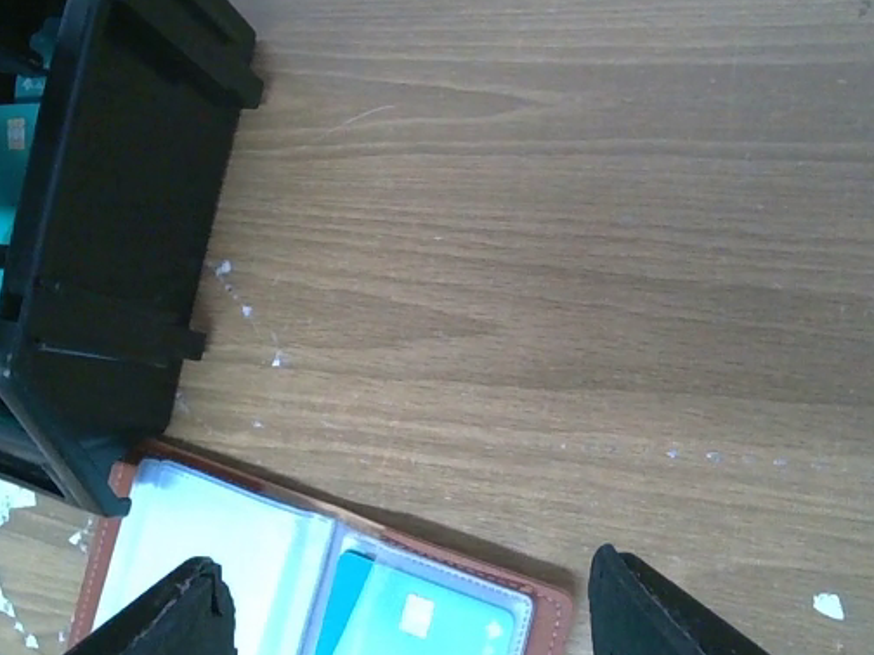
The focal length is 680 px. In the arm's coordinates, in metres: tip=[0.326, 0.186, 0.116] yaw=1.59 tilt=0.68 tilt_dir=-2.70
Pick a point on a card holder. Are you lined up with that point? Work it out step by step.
Card holder: pixel (389, 648)
Spot straight below the gripper: (528, 528)
Gap right in the picture ≈ -0.040 m
Gap up in the picture ≈ -0.033 m
Picture right, in the arm's axes = (cos(yaw), sin(yaw)) = (cos(1.59), sin(1.59)) = (-0.019, 1.000)
Picture up, in the arm's axes = (-sin(yaw), cos(yaw)) = (-1.000, -0.019)
Move = gap right × picture right + gap up × picture up = -0.040 × (-0.019, 1.000) + (-0.033) × (-1.000, -0.019) = (0.034, -0.039) m
New position = tip + move = (0.326, 0.186) + (0.034, -0.039) = (0.360, 0.147) m
Distance to move = √(0.034² + (-0.039)²) = 0.052 m
Lined up (within 0.02 m)? 0.052 ≥ 0.02, so no
